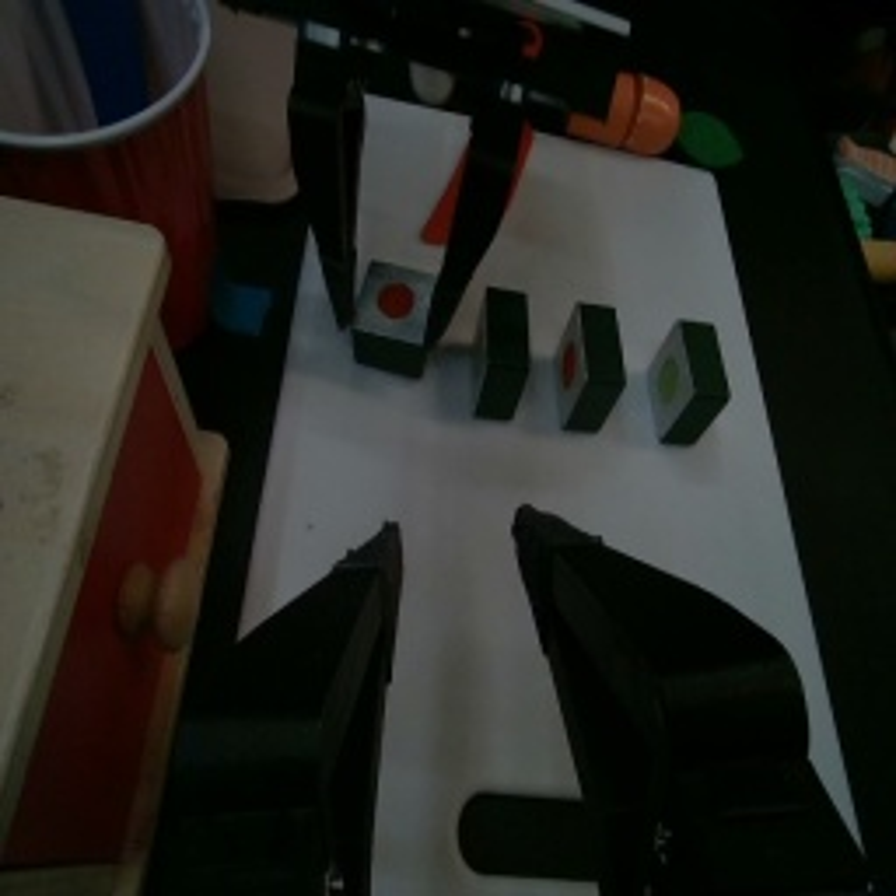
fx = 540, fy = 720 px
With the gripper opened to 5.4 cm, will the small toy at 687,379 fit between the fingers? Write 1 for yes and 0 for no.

1

